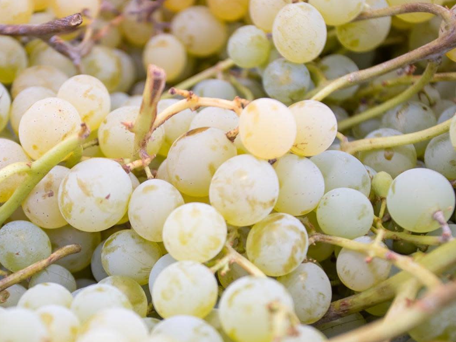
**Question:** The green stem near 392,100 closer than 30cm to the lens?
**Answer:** Yep.

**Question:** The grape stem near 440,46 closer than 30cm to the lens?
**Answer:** Yep.

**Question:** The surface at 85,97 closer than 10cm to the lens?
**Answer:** Nope.

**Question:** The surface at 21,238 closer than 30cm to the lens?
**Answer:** Yep.

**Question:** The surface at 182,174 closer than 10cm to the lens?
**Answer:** Nope.

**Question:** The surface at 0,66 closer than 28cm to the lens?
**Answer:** Yep.

